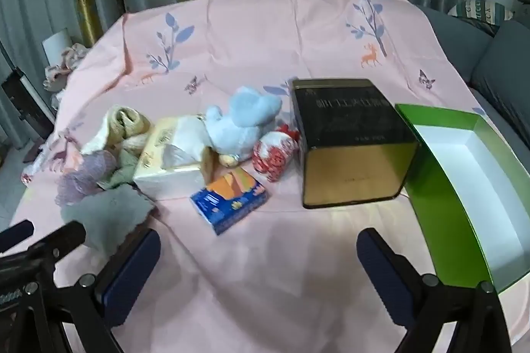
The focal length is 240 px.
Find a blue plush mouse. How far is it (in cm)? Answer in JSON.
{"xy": [235, 133], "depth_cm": 26.8}
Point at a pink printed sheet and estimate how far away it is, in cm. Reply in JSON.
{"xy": [269, 314], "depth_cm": 17.2}
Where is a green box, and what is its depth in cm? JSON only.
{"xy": [458, 164], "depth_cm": 27.3}
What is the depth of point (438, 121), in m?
0.273
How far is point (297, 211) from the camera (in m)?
0.250
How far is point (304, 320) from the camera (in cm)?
16.4
